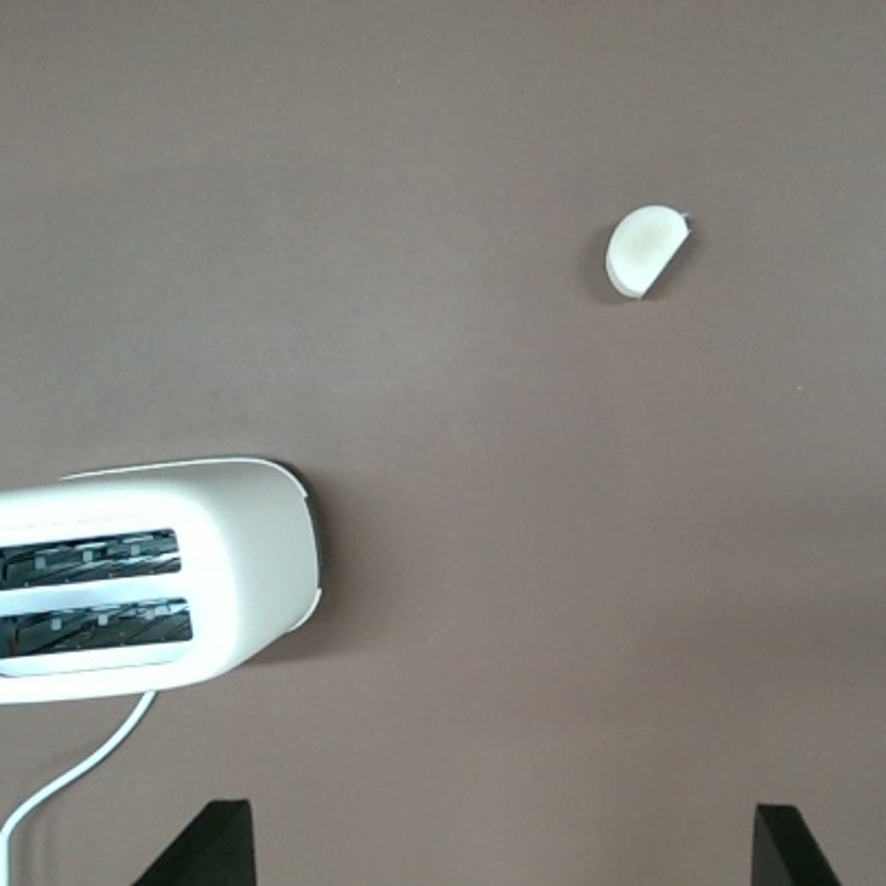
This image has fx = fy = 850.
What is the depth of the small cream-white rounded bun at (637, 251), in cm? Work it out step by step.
True size ≈ 6.4 cm
Opposite edges: (613, 284), (669, 209)
Size in pixels = √((669 - 613)² + (284 - 209)²) = 94 px
Depth = focal length × true size / size in pixels = 850 × 6.4 / 94 = 57.9 cm
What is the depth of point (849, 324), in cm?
61.6
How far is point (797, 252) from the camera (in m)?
0.610
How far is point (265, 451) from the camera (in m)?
0.643
